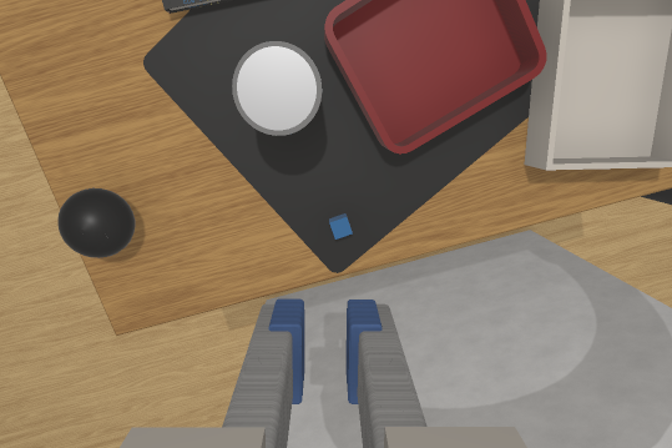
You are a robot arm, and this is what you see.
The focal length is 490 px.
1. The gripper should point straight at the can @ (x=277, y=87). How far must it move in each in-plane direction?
Left 35 millimetres / up 72 millimetres
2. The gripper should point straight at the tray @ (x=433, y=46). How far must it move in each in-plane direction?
Right 102 millimetres / up 114 millimetres
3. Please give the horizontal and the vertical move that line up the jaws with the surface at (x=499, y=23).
Right 163 millimetres / up 135 millimetres
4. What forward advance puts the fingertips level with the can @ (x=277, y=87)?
~261 millimetres
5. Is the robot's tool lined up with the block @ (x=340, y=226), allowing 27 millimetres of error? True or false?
False
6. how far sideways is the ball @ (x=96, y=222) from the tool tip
Left 207 millimetres
